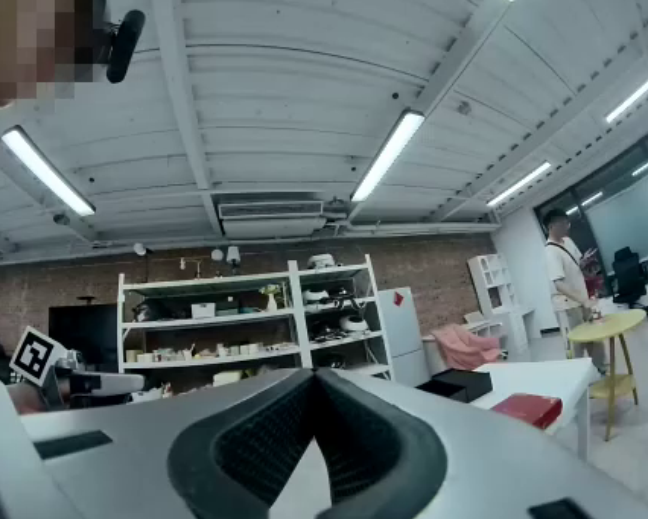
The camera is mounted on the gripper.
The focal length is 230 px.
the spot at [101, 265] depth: 2635mm
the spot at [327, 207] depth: 3520mm
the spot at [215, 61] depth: 1212mm
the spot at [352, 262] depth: 3775mm
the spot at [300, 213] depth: 2929mm
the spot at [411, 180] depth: 3201mm
